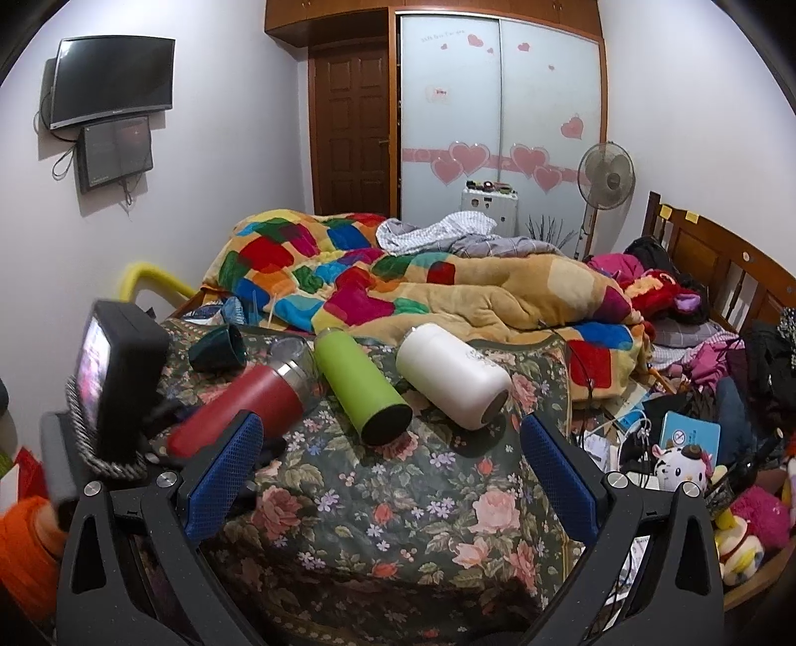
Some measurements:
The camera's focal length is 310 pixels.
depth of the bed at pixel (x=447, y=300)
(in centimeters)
75.7 centimeters

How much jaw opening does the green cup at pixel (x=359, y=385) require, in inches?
2.5 inches

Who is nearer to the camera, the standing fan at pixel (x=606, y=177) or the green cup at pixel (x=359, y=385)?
The green cup

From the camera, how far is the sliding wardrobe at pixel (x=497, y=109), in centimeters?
162.6 centimeters

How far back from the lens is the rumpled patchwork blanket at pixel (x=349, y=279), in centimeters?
82.1 centimeters

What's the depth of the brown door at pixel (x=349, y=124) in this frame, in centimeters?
238.2 centimeters

